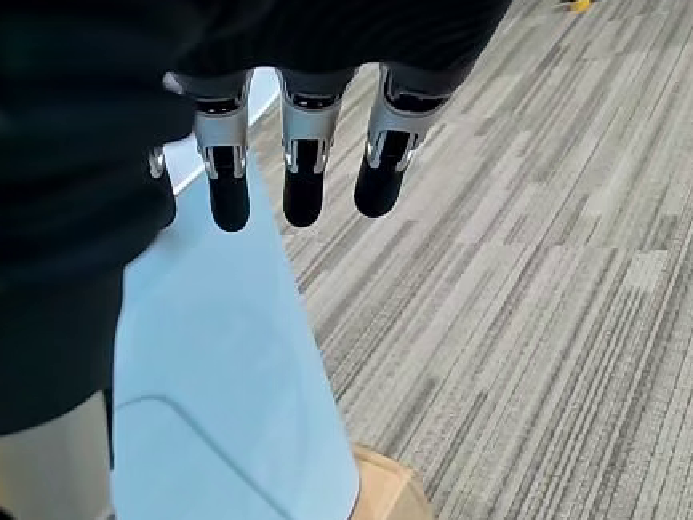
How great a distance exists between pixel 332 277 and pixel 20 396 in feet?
3.192

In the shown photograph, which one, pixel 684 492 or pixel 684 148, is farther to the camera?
pixel 684 148

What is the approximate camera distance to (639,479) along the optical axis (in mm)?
555

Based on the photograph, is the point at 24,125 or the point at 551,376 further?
the point at 551,376

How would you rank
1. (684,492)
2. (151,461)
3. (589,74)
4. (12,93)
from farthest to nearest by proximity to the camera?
1. (589,74)
2. (684,492)
3. (151,461)
4. (12,93)

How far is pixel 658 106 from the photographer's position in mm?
1124

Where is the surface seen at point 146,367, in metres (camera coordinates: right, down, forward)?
(-0.083, 0.045, 0.200)

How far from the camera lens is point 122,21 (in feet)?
0.157

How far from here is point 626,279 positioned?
2.620 ft

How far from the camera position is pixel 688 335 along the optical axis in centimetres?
68.8

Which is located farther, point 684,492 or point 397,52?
point 684,492

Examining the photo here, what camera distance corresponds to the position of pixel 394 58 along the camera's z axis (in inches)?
3.47

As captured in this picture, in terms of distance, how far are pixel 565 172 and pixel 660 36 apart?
22.05 inches

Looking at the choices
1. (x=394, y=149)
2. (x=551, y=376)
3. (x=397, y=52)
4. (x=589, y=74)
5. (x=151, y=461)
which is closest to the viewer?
(x=397, y=52)

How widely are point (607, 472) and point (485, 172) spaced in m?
0.704

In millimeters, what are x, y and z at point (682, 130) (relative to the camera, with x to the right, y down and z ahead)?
(600, -230, 1043)

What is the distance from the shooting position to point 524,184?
1.060m

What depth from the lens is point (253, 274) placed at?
0.819ft

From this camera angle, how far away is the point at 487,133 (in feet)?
4.171

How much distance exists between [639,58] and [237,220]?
138.4 centimetres

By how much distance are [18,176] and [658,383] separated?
728 millimetres

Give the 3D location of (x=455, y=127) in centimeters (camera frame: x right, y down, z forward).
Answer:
(26.5, -32.8, 135.8)

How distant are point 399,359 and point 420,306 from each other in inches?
4.77
